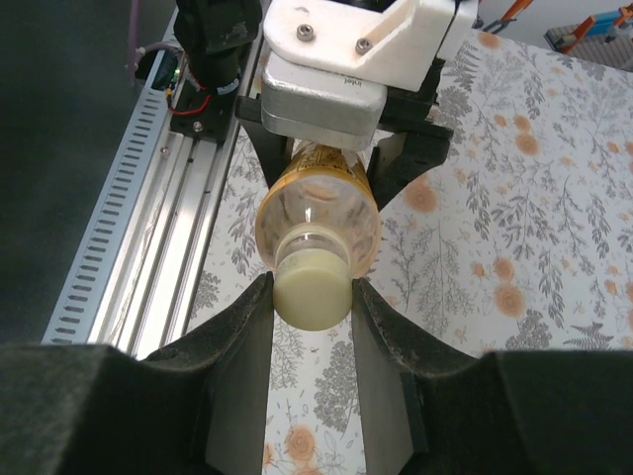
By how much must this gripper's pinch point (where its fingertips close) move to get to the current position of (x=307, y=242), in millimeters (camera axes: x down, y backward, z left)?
(-16, -1, 3)

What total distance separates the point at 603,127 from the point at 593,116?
0.080ft

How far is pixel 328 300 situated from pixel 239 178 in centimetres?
37.1

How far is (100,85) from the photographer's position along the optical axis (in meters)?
0.500

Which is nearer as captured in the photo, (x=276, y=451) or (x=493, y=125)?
(x=276, y=451)

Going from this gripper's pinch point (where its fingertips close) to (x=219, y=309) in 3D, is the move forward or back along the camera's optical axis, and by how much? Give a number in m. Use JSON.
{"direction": "forward", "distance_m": 0.273}

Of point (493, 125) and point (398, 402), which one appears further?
point (493, 125)

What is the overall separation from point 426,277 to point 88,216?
1.321ft

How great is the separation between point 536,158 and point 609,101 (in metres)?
0.230

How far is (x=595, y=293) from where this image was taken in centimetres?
52.1

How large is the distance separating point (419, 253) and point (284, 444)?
26.9cm

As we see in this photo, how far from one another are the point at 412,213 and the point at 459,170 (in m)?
0.108

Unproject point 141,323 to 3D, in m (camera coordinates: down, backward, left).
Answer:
(0.091, -0.404, 0.184)

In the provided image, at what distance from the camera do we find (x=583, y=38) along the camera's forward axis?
0.747 m

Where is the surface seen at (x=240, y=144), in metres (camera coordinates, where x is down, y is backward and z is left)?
(-0.118, -0.505, 0.101)

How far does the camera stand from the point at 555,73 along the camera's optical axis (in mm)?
678

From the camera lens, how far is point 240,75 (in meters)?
0.544

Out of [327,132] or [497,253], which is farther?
[497,253]

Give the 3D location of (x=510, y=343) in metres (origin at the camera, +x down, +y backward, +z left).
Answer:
(0.131, -0.470, -0.234)

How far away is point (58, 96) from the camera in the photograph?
0.482 meters

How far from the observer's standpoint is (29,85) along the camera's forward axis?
18.90 inches

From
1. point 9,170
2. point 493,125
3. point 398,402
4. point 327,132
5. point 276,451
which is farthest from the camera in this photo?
point 493,125

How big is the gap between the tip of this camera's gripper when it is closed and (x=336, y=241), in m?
0.020

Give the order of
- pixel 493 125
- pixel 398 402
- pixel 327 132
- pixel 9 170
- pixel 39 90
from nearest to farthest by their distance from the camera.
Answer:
pixel 398 402
pixel 327 132
pixel 9 170
pixel 39 90
pixel 493 125

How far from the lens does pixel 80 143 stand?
0.464 m

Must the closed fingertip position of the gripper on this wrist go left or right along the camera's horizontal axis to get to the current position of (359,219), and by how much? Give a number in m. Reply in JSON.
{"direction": "right", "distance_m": 0.020}

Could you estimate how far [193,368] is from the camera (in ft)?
0.202
